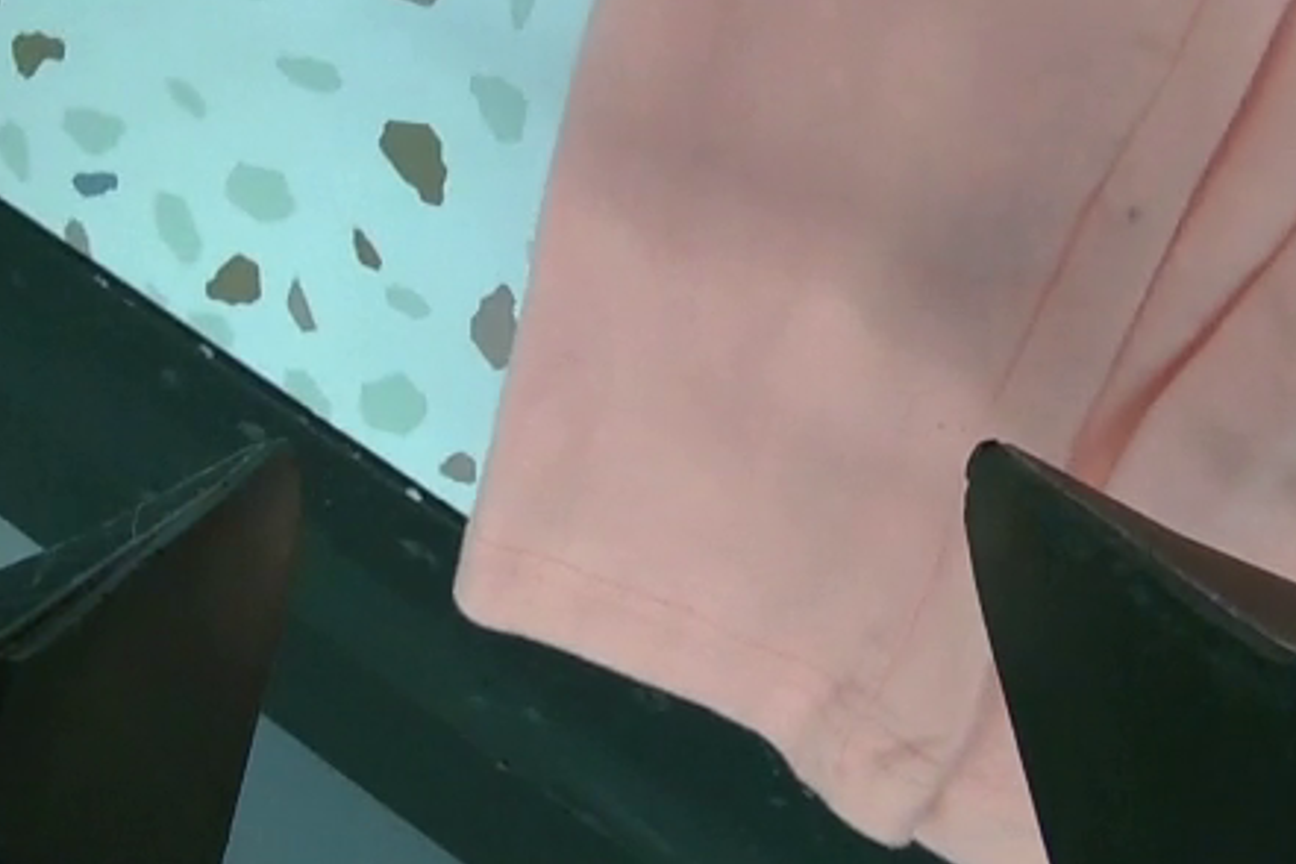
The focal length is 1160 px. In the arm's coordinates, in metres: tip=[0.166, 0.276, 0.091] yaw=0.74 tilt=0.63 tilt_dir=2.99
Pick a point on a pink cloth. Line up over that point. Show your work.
Pink cloth: at (1065, 89)
Spot straight below the gripper: (812, 271)
Error right in the picture ≈ 0.041 m
Error up in the picture ≈ 0.038 m
Picture right, in the arm's axes = (cos(yaw), sin(yaw)) = (cos(0.74), sin(0.74)) = (0.738, 0.674)
Picture up, in the arm's axes = (-sin(yaw), cos(yaw)) = (-0.674, 0.738)
Move = error right · picture right + error up · picture up = 0.041 · (0.738, 0.674) + 0.038 · (-0.674, 0.738) = (0.005, 0.056) m
Target = tip + move = (0.166, 0.276) + (0.005, 0.056) = (0.171, 0.332) m
Length of the move = √(0.005² + 0.056²) = 0.056 m
Lined up before moving (within 0.02 m)? 0.056 ≥ 0.02, so no
